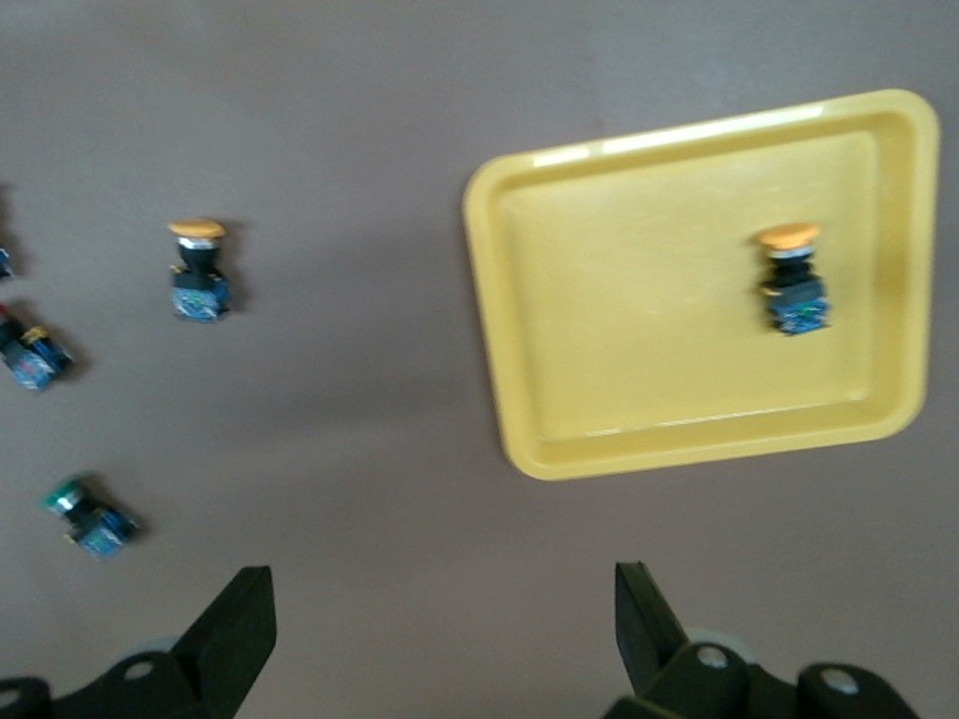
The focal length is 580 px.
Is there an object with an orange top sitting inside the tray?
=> Yes, one object with an orange top is in the tray.
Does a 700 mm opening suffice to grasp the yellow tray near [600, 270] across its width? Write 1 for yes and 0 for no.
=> 1
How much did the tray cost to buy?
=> I can't tell the tray's price from a photo.
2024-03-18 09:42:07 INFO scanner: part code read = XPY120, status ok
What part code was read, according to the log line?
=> XPY120
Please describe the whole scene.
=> A yellow tray lies on a plain grey surface with a small button-like part in it. More parts of a similar kind are scattered on the left, some cut off by the edge of the view. Two dark gripper fingers reach in from the bottom.
